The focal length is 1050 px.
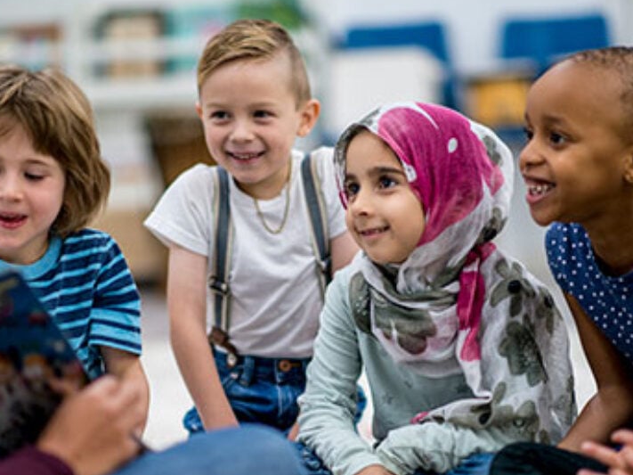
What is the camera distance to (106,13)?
5.50m

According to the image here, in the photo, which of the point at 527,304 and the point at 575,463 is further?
the point at 527,304

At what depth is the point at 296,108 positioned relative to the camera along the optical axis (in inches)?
68.7

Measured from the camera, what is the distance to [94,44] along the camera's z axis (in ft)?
17.6

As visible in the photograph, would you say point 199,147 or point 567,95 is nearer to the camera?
point 567,95

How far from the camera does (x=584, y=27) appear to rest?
5393 mm

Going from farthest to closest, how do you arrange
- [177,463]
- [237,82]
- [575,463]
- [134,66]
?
[134,66], [237,82], [575,463], [177,463]

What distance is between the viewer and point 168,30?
5489mm

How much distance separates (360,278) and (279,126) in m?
0.35

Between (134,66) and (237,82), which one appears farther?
(134,66)

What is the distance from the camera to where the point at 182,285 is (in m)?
1.70

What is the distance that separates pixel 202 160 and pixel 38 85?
291cm

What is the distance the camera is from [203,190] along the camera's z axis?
1734mm

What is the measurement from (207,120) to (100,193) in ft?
0.88

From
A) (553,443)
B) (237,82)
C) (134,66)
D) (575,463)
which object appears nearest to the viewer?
(575,463)

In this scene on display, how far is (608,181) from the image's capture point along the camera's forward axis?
1322 mm

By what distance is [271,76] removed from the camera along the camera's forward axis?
5.53 feet

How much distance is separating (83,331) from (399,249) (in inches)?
18.2

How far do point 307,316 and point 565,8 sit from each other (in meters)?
4.56

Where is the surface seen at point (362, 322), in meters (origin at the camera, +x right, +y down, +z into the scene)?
(0.06, 0.12, 1.44)

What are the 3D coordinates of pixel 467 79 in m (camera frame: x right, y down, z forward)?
(0.72, -0.75, 4.99)

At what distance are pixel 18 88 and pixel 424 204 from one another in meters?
0.58

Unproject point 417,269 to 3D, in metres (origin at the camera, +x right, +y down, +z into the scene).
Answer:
(0.14, 0.04, 1.42)
